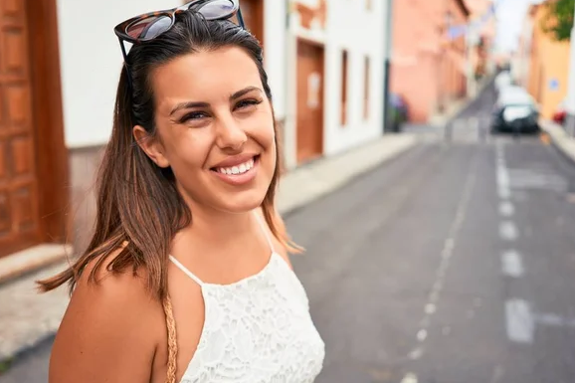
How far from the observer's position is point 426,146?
787 inches

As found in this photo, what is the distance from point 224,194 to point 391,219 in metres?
7.20

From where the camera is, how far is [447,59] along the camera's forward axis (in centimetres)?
4118

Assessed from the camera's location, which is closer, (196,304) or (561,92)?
(196,304)

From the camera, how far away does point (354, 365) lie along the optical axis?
12.9 ft

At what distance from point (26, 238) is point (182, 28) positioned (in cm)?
501

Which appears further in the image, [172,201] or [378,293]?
[378,293]

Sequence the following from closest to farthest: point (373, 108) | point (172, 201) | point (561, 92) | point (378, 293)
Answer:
point (172, 201)
point (378, 293)
point (373, 108)
point (561, 92)

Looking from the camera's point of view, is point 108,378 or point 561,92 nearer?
point 108,378

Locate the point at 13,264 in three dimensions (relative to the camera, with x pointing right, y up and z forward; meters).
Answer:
(-2.44, -0.65, 5.31)

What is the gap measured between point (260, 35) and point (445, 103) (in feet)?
102

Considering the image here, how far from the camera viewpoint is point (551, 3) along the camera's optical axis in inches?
933

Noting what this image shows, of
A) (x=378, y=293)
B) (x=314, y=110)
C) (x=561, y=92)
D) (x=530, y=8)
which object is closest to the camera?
(x=378, y=293)

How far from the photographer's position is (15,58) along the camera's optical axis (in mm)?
5488

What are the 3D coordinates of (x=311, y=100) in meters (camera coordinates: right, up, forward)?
(0.61, 2.27, 14.99)

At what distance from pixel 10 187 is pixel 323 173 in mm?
7997

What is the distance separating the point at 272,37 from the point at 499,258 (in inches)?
281

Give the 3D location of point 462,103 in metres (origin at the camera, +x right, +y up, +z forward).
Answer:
(15.31, 7.67, 52.48)

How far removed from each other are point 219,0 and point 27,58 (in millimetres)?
4780

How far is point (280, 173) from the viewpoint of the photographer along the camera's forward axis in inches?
80.8

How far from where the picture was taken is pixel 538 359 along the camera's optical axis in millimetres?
4030

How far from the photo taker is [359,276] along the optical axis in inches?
231

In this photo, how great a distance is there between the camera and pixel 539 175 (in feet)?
42.3
